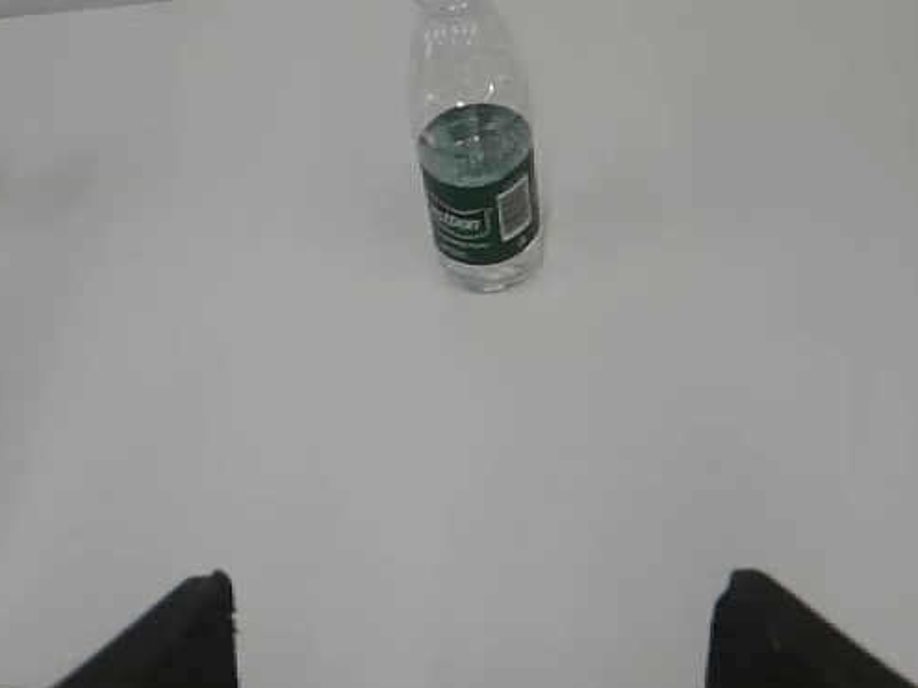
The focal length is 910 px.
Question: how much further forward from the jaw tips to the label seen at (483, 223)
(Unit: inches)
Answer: 14.3 in

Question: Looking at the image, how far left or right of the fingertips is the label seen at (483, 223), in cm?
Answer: right 1.6 cm

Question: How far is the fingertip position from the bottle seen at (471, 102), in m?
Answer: 0.345 m

